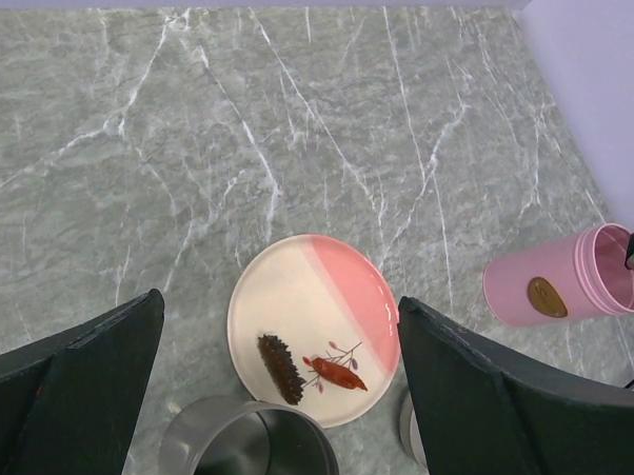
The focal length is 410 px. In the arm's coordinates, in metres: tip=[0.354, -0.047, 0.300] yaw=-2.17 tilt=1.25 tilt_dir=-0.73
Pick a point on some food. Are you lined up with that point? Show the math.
Food: at (277, 357)
Spot straight below the gripper: (181, 363)
Error right in the image ≈ 0.089 m
Error up in the image ≈ 0.008 m
Image right, in the arm's axes = (cos(yaw), sin(yaw)) = (cos(-2.17), sin(-2.17)) = (-0.564, -0.826)
Image up, in the arm's axes = (-sin(yaw), cos(yaw)) = (0.826, -0.564)
Move = error right · image right + error up · image up = 0.089 · (-0.564, -0.826) + 0.008 · (0.826, -0.564) = (-0.044, -0.078) m
Target = tip + move = (0.354, -0.047) + (-0.044, -0.078) = (0.310, -0.125) m
Length of the move = √((-0.044)² + (-0.078)²) = 0.090 m
Lined up (within 0.02 m)? 0.090 ≥ 0.02, so no
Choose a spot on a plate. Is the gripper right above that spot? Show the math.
Plate: at (310, 290)
Spot straight below the gripper: (181, 363)
Error right in the image ≈ 0.132 m
Error up in the image ≈ 0.085 m
Image right, in the arm's axes = (cos(yaw), sin(yaw)) = (cos(-2.17), sin(-2.17)) = (-0.564, -0.826)
Image up, in the arm's axes = (-sin(yaw), cos(yaw)) = (0.826, -0.564)
Move = error right · image right + error up · image up = 0.132 · (-0.564, -0.826) + 0.085 · (0.826, -0.564) = (-0.004, -0.157) m
Target = tip + move = (0.354, -0.047) + (-0.004, -0.157) = (0.350, -0.204) m
Length of the move = √((-0.004)² + (-0.157)²) = 0.157 m
Lined up (within 0.02 m)? 0.157 ≥ 0.02, so no
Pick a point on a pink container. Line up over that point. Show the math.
Pink container: at (569, 278)
Spot straight below the gripper: (181, 363)
Error right in the image ≈ 0.406 m
Error up in the image ≈ 0.103 m
Image right, in the arm's axes = (cos(yaw), sin(yaw)) = (cos(-2.17), sin(-2.17)) = (-0.564, -0.826)
Image up, in the arm's axes = (-sin(yaw), cos(yaw)) = (0.826, -0.564)
Move = error right · image right + error up · image up = 0.406 · (-0.564, -0.826) + 0.103 · (0.826, -0.564) = (-0.144, -0.393) m
Target = tip + move = (0.354, -0.047) + (-0.144, -0.393) = (0.210, -0.440) m
Length of the move = √((-0.144)² + (-0.393)²) = 0.419 m
Lined up before moving (within 0.02 m)? 0.419 ≥ 0.02, so no
